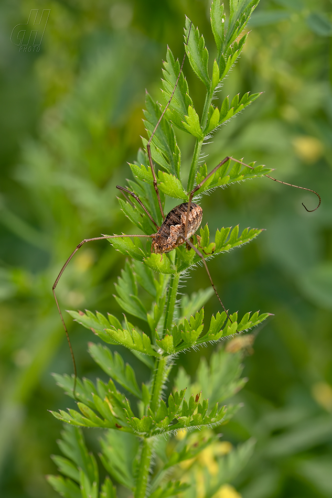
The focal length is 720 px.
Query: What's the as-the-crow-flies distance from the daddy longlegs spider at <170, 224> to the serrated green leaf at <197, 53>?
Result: 23mm
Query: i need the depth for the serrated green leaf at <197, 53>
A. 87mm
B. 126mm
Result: A.
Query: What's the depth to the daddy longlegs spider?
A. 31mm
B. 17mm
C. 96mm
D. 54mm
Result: C.
